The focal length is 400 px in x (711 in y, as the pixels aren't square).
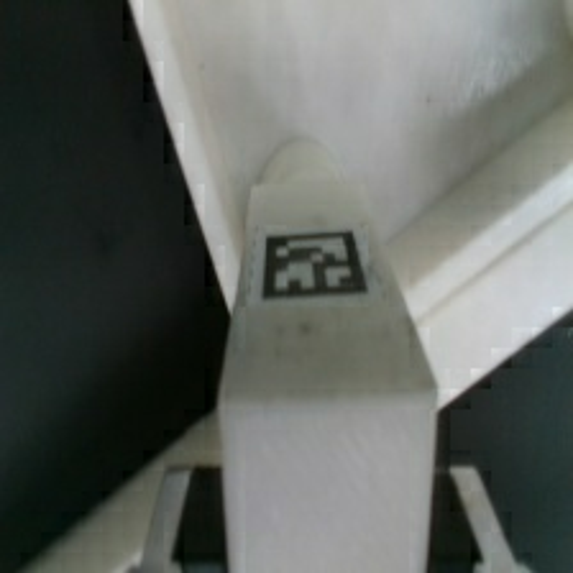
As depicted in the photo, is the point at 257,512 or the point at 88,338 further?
the point at 88,338

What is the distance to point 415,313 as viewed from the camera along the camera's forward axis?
0.418 feet

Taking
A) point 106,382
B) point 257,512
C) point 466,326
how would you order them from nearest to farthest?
point 257,512 < point 466,326 < point 106,382

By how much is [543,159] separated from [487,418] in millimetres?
68

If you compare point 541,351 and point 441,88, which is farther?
point 541,351

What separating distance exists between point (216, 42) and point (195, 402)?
0.08 m

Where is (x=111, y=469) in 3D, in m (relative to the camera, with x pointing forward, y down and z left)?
(0.160, 0.042, 0.071)

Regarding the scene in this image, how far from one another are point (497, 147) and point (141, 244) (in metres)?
0.13

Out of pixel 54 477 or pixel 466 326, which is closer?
pixel 466 326

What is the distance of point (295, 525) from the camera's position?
6.6 centimetres

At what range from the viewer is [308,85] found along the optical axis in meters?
0.14

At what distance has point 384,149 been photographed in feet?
0.47

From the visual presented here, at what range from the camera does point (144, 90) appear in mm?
131

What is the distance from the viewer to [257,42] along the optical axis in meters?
0.13

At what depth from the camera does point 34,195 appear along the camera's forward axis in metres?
0.14

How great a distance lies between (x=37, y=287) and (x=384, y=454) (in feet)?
0.43

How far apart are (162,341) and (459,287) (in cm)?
10.4

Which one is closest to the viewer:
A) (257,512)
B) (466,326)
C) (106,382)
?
(257,512)

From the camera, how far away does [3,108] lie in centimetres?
12.9

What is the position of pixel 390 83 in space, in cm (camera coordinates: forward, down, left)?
(13.7, -3.8, -3.4)

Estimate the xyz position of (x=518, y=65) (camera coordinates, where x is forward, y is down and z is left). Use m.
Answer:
(0.140, -0.042, -0.079)

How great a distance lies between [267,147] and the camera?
5.44 inches
